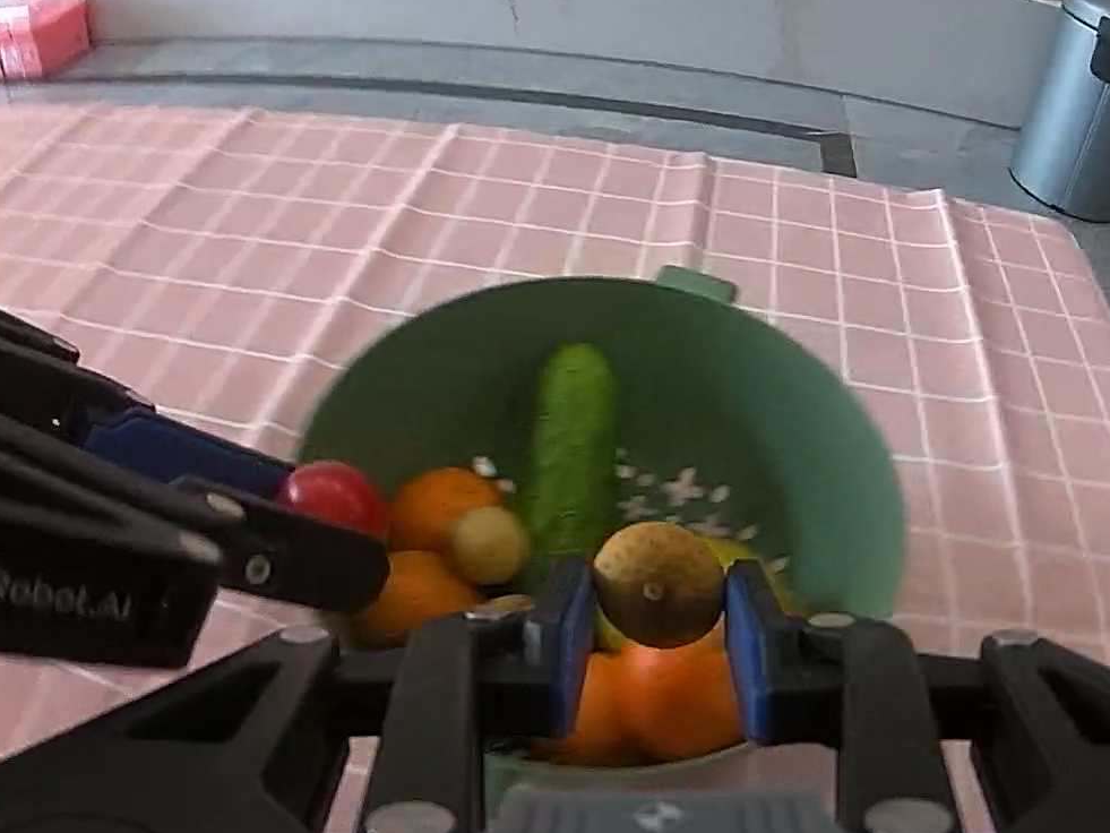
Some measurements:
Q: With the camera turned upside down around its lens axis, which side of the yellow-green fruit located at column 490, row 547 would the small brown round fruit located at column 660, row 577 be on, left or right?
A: left
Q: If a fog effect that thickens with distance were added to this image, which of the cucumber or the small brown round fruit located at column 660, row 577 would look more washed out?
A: the cucumber
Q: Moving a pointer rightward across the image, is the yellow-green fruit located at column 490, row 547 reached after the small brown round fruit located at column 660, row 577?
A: no
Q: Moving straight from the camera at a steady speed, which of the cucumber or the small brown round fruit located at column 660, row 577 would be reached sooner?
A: the small brown round fruit
